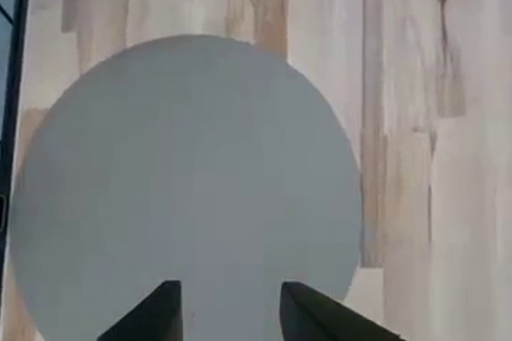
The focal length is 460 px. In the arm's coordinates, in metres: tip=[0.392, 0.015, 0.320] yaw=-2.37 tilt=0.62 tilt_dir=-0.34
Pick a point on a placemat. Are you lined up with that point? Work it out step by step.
Placemat: pixel (189, 212)
Where the gripper would land, going straight down: (312, 311)
Gap right in the picture ≈ -0.116 m
Gap up in the picture ≈ 0.097 m
Picture right, in the arm's axes = (cos(yaw), sin(yaw)) = (cos(-2.37), sin(-2.37)) = (-0.717, -0.697)
Picture up, in the arm's axes = (-sin(yaw), cos(yaw)) = (0.697, -0.717)
Move = gap right × picture right + gap up × picture up = -0.116 × (-0.717, -0.697) + 0.097 × (0.697, -0.717) = (0.151, 0.011) m
Target = tip + move = (0.392, 0.015) + (0.151, 0.011) = (0.543, 0.026) m
Distance to move = √(0.151² + 0.011²) = 0.151 m
Lined up (within 0.02 m)? 0.151 ≥ 0.02, so no
